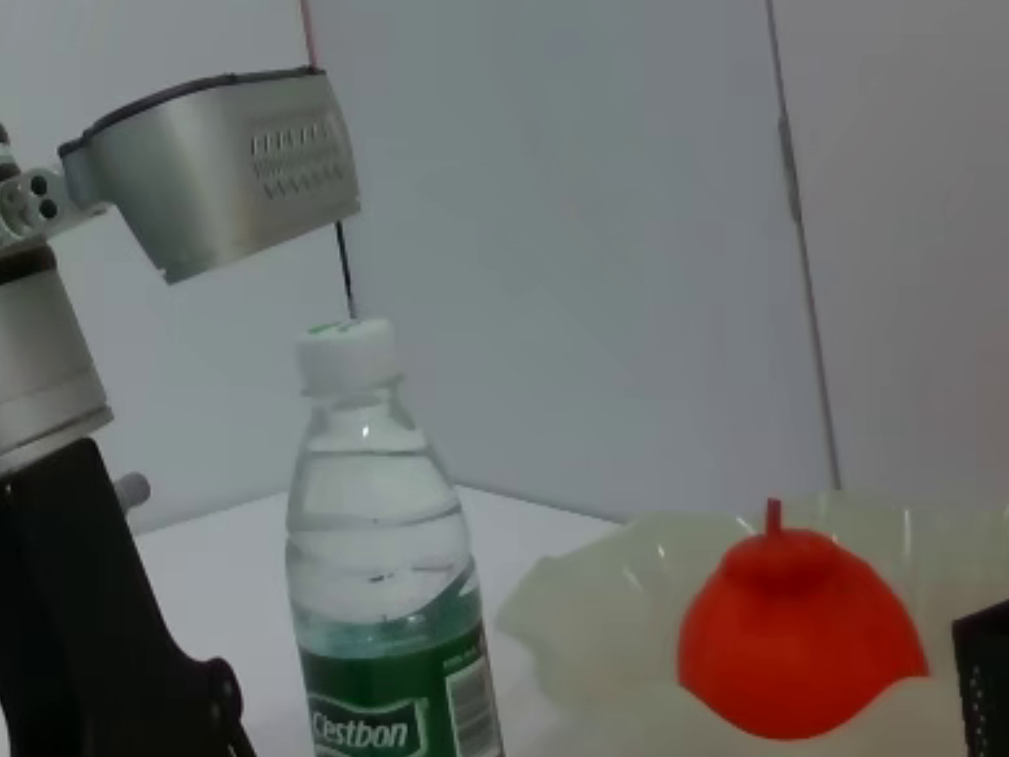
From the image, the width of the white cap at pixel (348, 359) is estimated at 3.1 centimeters.
